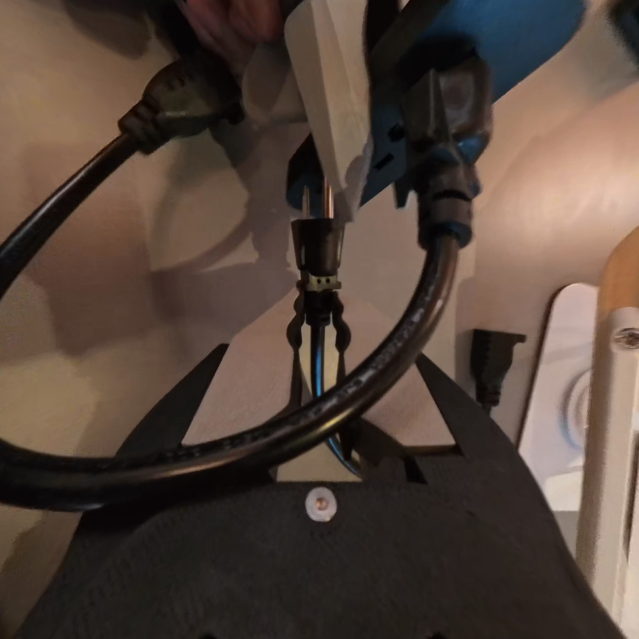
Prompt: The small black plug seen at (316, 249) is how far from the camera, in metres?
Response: Roughly 0.124m

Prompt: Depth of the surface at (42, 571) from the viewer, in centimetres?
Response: Roughly 16.7cm

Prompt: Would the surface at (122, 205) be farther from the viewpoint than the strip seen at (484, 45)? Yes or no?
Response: Yes

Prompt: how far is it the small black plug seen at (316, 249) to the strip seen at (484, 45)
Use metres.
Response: Roughly 0.084m

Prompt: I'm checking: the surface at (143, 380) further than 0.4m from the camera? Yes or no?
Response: No

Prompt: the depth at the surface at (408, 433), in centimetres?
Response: Roughly 6.7cm

